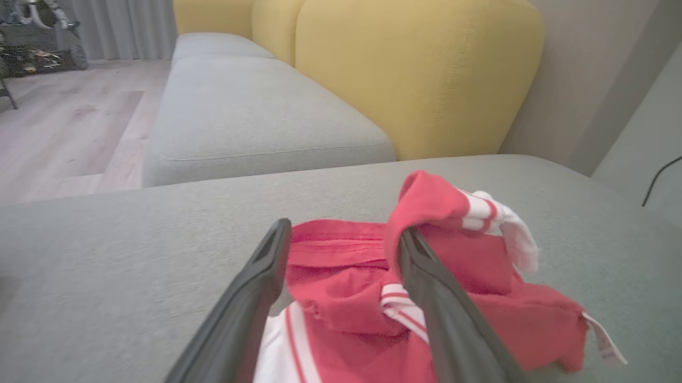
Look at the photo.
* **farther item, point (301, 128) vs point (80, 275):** point (301, 128)
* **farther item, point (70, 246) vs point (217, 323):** point (70, 246)
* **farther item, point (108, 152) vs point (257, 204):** point (108, 152)
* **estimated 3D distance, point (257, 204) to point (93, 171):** 1.09 metres
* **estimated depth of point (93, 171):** 0.97 metres
